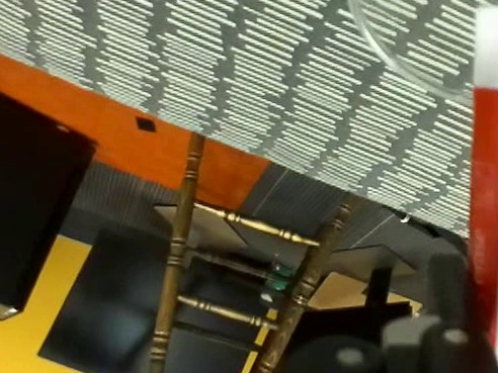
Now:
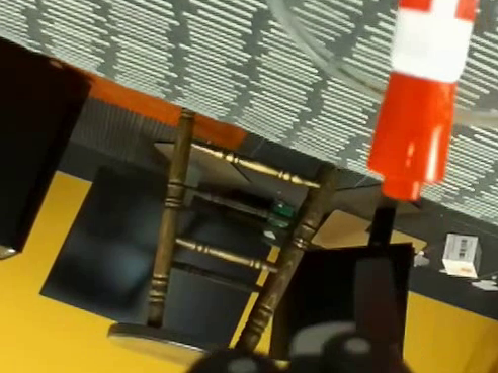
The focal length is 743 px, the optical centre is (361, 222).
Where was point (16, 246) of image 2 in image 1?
[17, 305]
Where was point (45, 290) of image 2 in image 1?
[42, 352]
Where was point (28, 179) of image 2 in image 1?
[32, 238]
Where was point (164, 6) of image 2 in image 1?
[215, 42]
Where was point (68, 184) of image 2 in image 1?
[68, 248]
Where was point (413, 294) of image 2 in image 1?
hidden
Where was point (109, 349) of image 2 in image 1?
out of view
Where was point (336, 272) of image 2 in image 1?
[334, 332]
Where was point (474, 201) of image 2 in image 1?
hidden
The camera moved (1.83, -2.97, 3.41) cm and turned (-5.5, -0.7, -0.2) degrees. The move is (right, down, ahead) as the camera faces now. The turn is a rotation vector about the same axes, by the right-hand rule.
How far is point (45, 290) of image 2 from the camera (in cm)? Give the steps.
Same point in image 1: (42, 352)
Lens distortion: small
Without the rotation = (42, 352) rotated by (5.5, 0.7, 0.2) degrees = (56, 278)
Parallax in y = 278 − 290 = -12 px
Pixels from centre = 278 − 222 = 56 px
Depth = (focal length × move down − pixels from centre × move ahead) ÷ parallax = (743 × (-2.97) − 56 × 3.41) ÷ (-12) = (-2206.71 − 190.96) ÷ (-12) = -2397.67 ÷ (-12) = 199.8 cm
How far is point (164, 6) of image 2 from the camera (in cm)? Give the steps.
Same point in image 1: (215, 42)
Lens distortion: small
Without the rotation = (215, 42) rotated by (5.5, 0.7, 0.2) degrees = (221, -36)
Parallax in x = 221 − 164 = 57 px
Pixels from centre = 221 − 361 = -140 px
Depth = (focal length × move right − pixels from centre × move ahead) ÷ parallax = (743 × 1.83 − (-140) × 3.41) ÷ 57 = (1359.69 − (-477.4)) ÷ 57 = 1837.09 ÷ 57 = 32.2 cm
